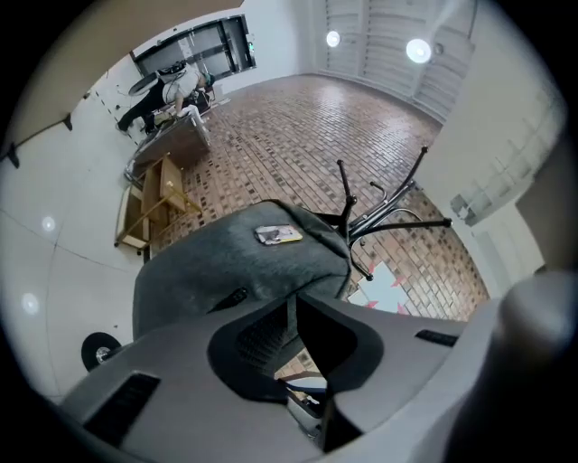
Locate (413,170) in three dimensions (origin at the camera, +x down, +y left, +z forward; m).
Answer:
(-0.160, -0.338, 0.285)

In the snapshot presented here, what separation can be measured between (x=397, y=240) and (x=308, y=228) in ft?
2.611

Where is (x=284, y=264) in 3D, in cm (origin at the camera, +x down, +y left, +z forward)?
(4.1, 0.7, 15.0)

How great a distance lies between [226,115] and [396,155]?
2654 mm

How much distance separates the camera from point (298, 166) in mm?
1053

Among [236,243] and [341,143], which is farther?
[341,143]

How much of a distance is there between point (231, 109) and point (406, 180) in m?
3.045

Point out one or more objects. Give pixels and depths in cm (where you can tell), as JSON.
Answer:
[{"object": "bag", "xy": [236, 263], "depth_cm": 15.0}, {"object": "wooden bench", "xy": [149, 203]}]

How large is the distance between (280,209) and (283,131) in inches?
59.24

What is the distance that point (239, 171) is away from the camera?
1.120m

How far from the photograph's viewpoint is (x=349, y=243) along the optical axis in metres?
0.317

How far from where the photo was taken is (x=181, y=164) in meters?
1.113

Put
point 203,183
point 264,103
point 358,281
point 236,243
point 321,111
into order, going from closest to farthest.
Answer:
point 236,243
point 358,281
point 203,183
point 321,111
point 264,103

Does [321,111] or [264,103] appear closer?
[321,111]

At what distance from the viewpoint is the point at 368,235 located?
0.751 meters

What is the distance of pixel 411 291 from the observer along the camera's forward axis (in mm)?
578

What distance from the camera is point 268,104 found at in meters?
1.818

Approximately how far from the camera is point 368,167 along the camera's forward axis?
0.974 m
